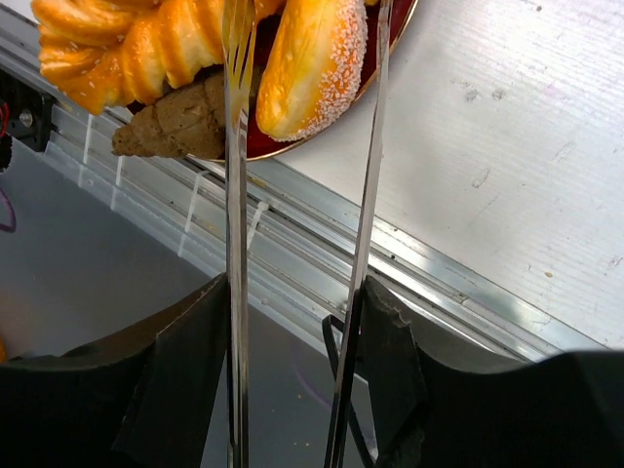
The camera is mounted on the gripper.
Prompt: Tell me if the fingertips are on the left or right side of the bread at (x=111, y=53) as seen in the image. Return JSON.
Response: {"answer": "right"}

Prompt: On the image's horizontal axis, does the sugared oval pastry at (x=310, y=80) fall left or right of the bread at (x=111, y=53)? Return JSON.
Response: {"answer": "right"}

